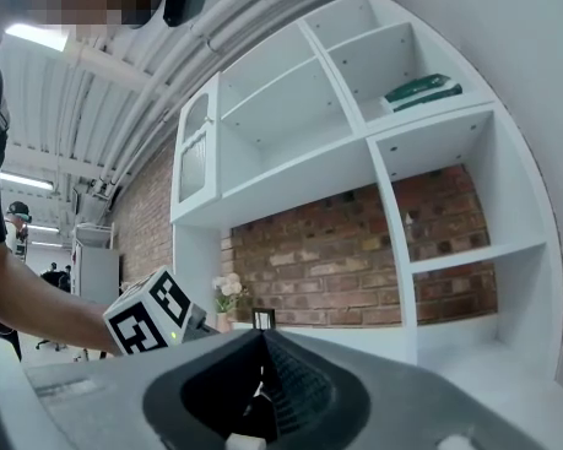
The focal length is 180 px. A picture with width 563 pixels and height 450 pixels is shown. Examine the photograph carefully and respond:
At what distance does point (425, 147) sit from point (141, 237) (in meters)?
2.235

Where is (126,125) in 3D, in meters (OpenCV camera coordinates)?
(-1.500, -1.016, 1.361)

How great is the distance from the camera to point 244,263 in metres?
0.856

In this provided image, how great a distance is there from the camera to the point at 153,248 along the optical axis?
1433 millimetres

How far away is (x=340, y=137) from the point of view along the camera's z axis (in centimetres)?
62.5

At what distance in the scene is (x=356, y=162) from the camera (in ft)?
1.417

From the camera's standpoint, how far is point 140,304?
5.28 inches

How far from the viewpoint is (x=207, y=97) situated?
701 millimetres

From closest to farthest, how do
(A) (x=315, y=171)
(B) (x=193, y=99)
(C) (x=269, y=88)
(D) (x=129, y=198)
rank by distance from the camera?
(A) (x=315, y=171) < (C) (x=269, y=88) < (B) (x=193, y=99) < (D) (x=129, y=198)

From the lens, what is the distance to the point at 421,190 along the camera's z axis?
1.759 ft

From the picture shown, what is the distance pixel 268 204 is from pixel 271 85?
0.394 m

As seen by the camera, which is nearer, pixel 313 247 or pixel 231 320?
pixel 313 247

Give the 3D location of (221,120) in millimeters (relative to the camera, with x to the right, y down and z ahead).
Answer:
(-218, -395, 625)

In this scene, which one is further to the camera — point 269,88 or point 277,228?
point 277,228

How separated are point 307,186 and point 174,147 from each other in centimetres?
160.1

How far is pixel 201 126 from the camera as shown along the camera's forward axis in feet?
2.170

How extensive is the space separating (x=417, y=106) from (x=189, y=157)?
29.65 inches

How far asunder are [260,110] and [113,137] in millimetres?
2605

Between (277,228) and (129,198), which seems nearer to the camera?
(277,228)

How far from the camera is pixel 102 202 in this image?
8.409ft

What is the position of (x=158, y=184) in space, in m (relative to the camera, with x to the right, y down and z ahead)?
(-1.200, -0.415, 1.585)

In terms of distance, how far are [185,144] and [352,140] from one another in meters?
0.689

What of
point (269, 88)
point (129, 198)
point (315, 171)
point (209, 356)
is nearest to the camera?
point (209, 356)
